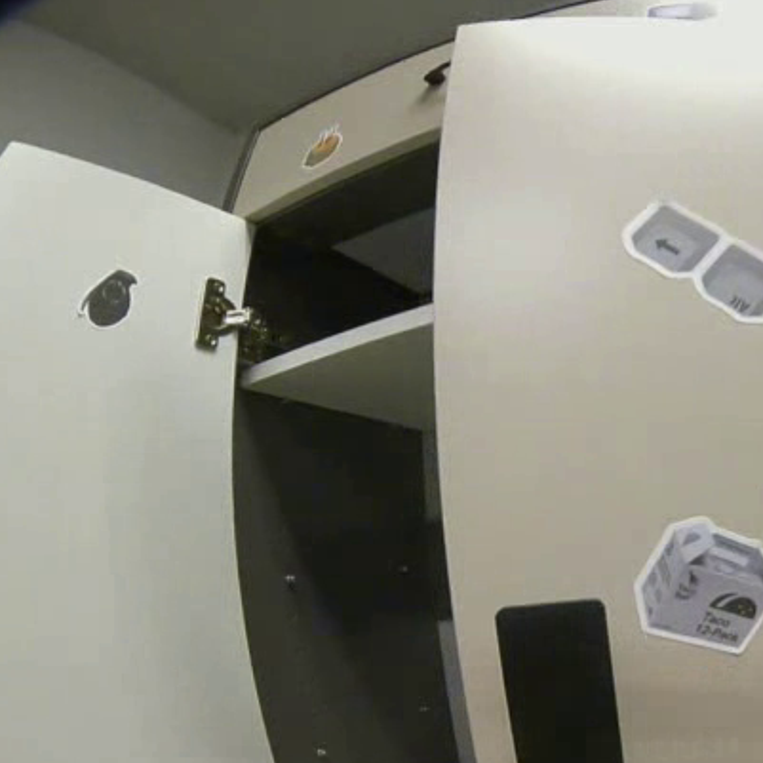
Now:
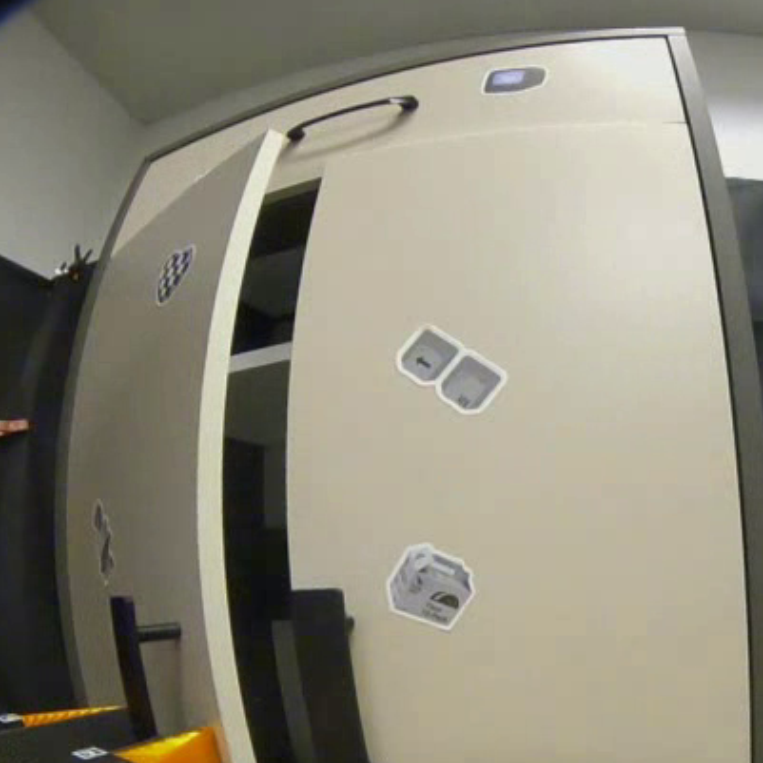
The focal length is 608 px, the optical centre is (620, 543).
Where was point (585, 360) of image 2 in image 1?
out of view
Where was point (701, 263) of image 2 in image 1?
out of view
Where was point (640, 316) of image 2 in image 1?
out of view
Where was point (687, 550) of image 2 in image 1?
out of view
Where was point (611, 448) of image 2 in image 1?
out of view
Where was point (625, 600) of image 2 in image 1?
out of view
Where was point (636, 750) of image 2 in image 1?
out of view
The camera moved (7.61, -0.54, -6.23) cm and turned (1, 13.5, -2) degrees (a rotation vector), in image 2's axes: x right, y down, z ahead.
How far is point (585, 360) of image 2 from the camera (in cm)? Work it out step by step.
Match in image 1: out of view, so can't triangulate
Estimated depth: about 30.6 cm
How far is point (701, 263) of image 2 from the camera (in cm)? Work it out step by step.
Match in image 1: out of view, so can't triangulate
Estimated depth: about 30.8 cm
